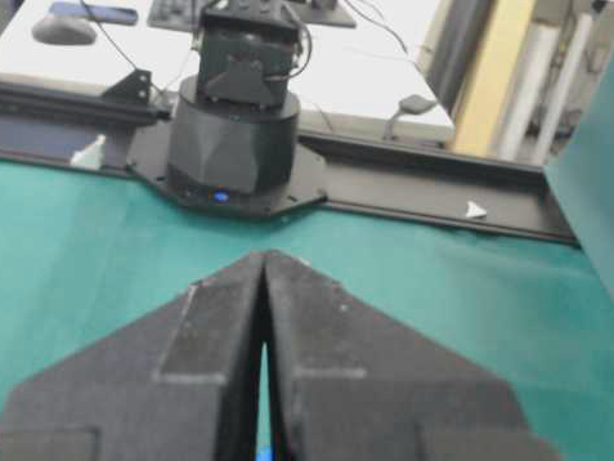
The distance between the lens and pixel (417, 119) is 111.1 cm.
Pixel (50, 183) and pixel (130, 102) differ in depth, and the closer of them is pixel (50, 183).
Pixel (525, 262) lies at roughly 77.3 cm from the camera.
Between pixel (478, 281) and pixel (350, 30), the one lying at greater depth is pixel (350, 30).
